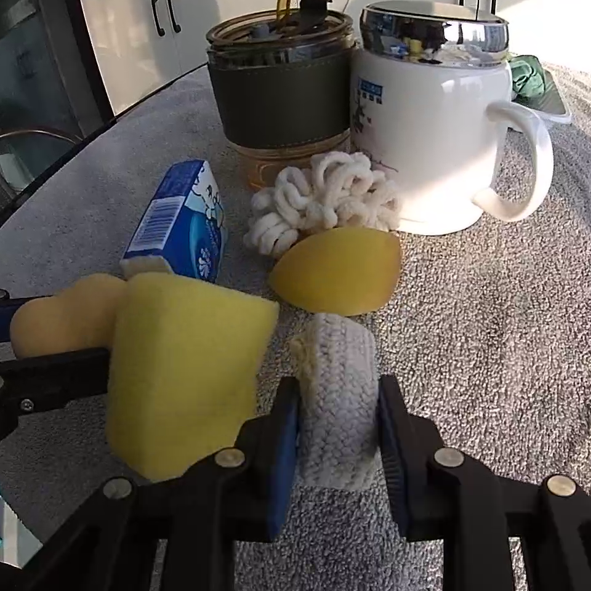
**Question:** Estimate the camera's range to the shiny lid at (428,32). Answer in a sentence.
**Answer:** The camera is 12.9 cm from the shiny lid at (428,32).

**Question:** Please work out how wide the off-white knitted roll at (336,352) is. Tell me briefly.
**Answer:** Somewhere near 2.1 cm.

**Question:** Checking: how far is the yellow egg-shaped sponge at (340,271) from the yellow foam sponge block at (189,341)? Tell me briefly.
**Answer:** Approximately 7.0 cm.

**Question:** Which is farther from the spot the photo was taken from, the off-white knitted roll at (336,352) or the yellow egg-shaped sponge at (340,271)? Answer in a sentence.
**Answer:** The yellow egg-shaped sponge is deeper.

